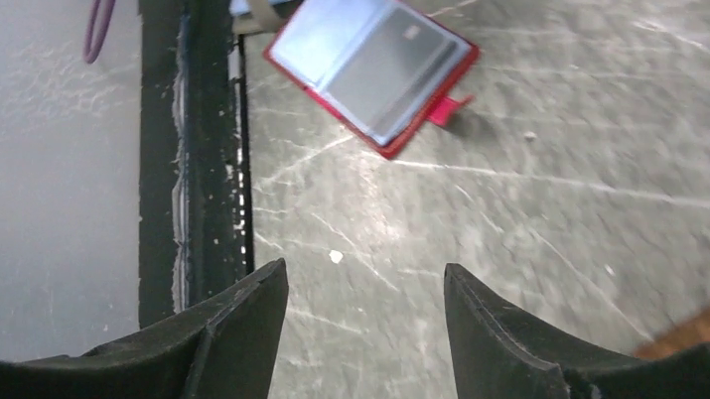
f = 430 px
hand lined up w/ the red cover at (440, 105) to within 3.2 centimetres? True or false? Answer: false
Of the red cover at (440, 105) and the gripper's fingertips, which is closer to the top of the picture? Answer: the red cover at (440, 105)
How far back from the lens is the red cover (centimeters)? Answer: 31.3 centimetres
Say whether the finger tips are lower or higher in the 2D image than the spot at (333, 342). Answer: higher
